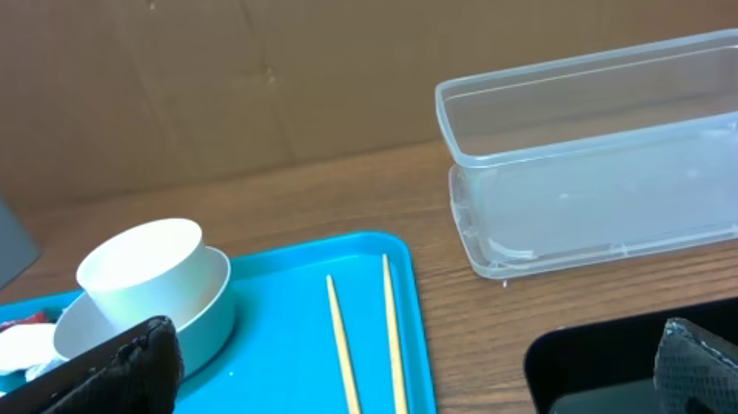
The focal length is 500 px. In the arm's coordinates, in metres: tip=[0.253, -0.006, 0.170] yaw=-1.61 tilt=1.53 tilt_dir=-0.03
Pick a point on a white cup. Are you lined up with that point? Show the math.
White cup: at (165, 287)
Going straight down, the gripper lands: below the image
Gap right in the image ≈ -0.181 m
Gap up in the image ≈ 0.173 m
Image right, in the arm's axes = (cos(yaw), sin(yaw)) = (cos(-1.61), sin(-1.61)) = (-0.039, -0.999)
Image up, in the arm's axes = (-sin(yaw), cos(yaw)) = (0.999, -0.039)
Move = gap right * image right + gap up * image up = -0.181 * (-0.039, -0.999) + 0.173 * (0.999, -0.039) = (0.180, 0.174) m
Target = tip + move = (0.253, -0.006) + (0.180, 0.174) = (0.433, 0.168) m
Length of the move = sqrt(0.180^2 + 0.174^2) = 0.250 m
Lined up (within 0.02 m)? 0.250 >= 0.02, so no
